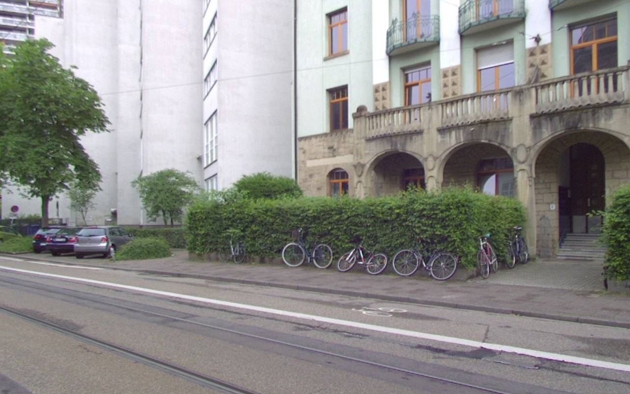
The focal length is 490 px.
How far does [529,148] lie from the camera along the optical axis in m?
14.2

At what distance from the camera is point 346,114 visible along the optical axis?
855 inches

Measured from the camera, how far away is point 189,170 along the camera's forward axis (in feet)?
114

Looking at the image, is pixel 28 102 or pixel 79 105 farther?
pixel 79 105

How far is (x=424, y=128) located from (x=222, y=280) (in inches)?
330

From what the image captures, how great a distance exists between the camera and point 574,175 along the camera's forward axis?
53.6 ft

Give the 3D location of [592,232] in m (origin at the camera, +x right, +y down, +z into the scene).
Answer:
(9.23, 1.13, 15.93)

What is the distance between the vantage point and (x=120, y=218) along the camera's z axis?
125ft

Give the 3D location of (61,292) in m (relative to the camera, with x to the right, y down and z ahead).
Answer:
(-5.57, 2.05, 10.90)

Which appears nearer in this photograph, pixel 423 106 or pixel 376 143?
pixel 423 106

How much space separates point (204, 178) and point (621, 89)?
84.1 feet

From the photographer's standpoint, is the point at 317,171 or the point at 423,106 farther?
the point at 317,171

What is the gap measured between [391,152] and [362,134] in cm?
155

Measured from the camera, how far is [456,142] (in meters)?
15.8

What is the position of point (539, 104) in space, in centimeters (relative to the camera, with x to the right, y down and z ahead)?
(655, -261, 1415)

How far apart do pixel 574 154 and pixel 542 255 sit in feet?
13.1

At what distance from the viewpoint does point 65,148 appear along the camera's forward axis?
30.6 metres

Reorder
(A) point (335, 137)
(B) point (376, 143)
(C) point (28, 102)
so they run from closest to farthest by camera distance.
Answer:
(B) point (376, 143), (A) point (335, 137), (C) point (28, 102)

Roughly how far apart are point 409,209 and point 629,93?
6.51 meters

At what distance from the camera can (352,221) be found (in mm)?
13679

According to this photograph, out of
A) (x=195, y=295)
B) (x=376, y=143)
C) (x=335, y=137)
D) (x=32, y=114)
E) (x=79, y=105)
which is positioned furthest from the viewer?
(x=79, y=105)

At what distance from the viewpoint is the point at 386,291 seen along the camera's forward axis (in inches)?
406

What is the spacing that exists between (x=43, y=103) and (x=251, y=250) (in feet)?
59.1
